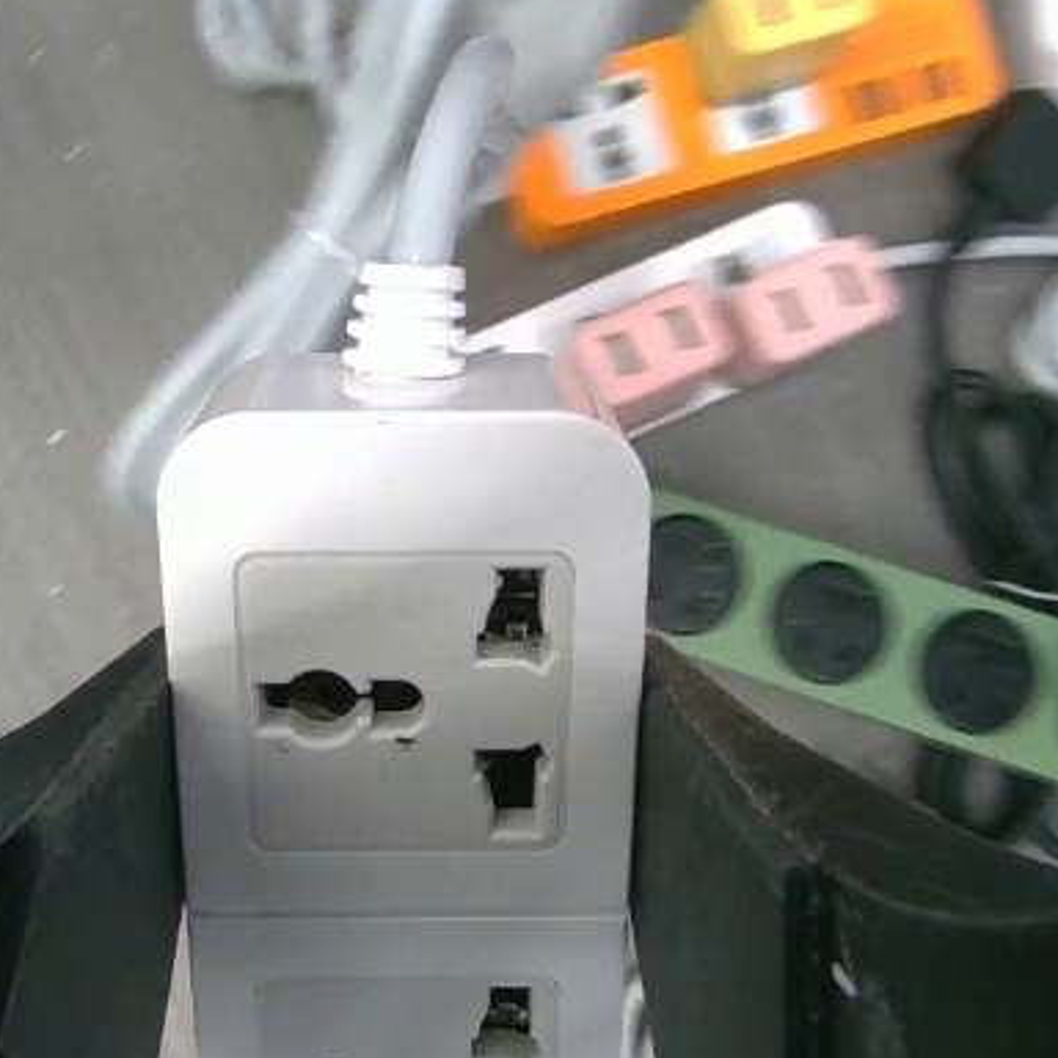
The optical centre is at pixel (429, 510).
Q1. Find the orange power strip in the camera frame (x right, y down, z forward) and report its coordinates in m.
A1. (0.069, -0.111, 0.370)

